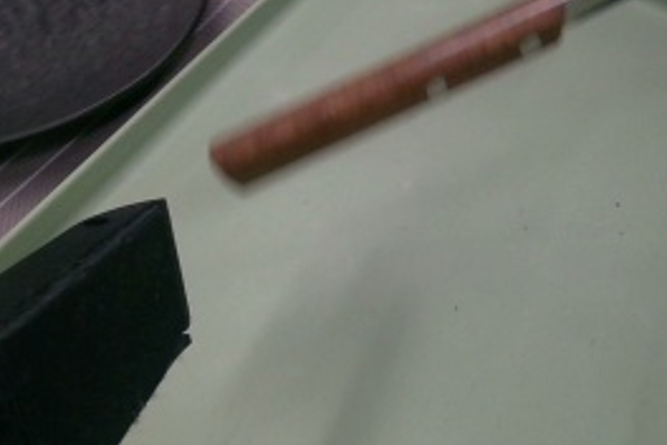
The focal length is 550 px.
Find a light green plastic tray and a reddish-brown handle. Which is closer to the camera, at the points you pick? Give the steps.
Light green plastic tray: at (456, 403), depth ≈ 18.8 cm
Reddish-brown handle: at (519, 29), depth ≈ 14.0 cm
Compare the depths: 14.0 < 18.8
Closer to the camera: reddish-brown handle
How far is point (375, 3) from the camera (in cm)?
28.3
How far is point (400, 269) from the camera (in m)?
0.211
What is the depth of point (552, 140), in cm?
25.5
